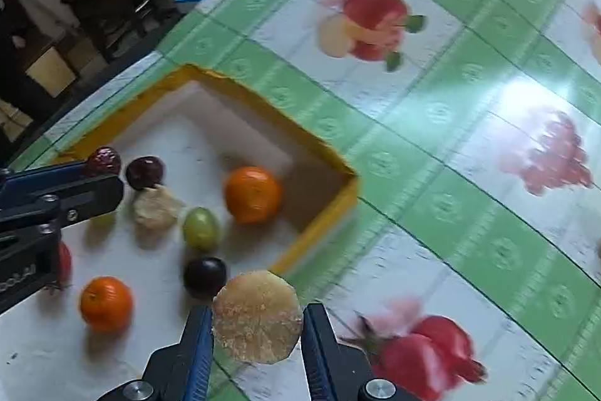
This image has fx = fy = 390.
**Told to pick the object farther right in the photo, which should the robot choose: the dark red fruit at x=102, y=162 or the small orange at x=251, y=190?**
the small orange

**Which way, left or right, is the wrong direction to pan the camera to centre the dark red fruit at x=102, y=162?**
right

